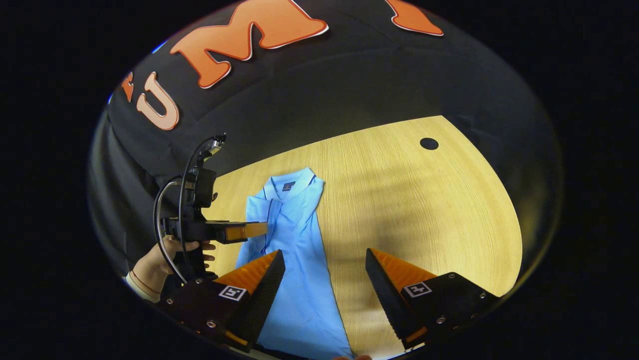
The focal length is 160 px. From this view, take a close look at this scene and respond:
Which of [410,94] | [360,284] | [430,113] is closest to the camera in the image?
[360,284]

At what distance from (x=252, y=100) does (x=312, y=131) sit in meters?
0.221

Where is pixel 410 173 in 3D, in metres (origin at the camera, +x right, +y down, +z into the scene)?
(0.211, -0.029, 0.332)

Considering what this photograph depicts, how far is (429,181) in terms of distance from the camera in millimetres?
299

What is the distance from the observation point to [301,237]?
0.327 m

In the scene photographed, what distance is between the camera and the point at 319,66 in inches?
10.68

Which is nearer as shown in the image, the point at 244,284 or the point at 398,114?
the point at 244,284

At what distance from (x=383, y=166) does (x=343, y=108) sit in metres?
0.213

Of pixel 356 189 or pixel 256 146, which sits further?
pixel 256 146

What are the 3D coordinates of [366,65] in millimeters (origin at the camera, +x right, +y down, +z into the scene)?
(107, -313, 264)

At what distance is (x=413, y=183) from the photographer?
0.312 metres

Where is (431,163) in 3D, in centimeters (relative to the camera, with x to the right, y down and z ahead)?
(27.2, -5.7, 32.4)

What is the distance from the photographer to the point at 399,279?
80mm

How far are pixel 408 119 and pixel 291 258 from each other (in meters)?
0.569

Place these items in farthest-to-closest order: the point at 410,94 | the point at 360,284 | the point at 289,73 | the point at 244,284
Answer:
the point at 410,94 → the point at 289,73 → the point at 360,284 → the point at 244,284

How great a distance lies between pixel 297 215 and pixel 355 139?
314 millimetres

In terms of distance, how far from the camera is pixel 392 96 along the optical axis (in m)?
0.349

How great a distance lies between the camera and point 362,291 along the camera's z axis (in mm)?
211

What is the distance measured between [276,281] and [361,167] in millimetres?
353

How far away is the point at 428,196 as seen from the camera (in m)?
0.279

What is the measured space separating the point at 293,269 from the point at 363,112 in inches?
19.36

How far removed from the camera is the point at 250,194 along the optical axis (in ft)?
1.650

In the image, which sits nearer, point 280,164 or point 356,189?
point 356,189
